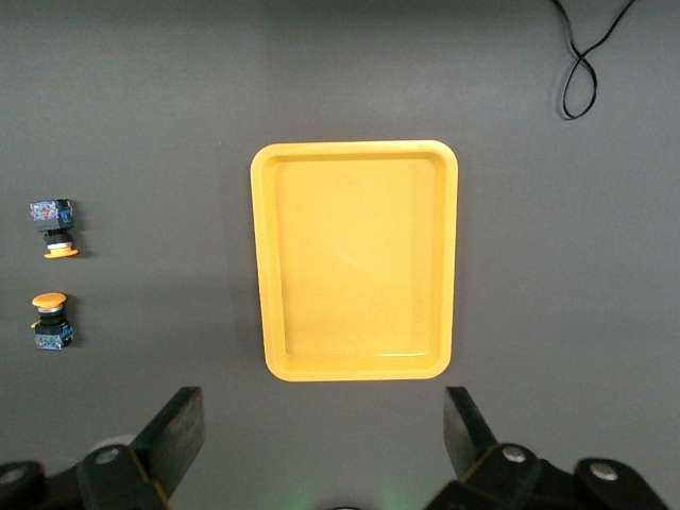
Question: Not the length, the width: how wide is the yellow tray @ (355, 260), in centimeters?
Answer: 26.6 cm

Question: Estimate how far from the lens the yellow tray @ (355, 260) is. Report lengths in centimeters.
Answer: 58.2 cm

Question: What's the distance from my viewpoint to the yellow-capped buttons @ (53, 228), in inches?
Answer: 21.8 in

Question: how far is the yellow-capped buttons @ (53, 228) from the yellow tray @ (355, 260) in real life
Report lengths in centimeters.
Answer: 41.5 cm

